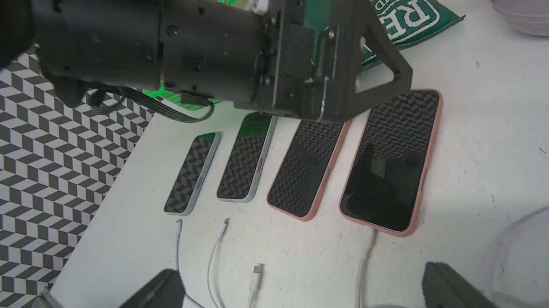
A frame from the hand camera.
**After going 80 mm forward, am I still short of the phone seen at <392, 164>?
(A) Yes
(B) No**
A

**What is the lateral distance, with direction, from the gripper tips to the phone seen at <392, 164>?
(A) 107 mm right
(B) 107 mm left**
A

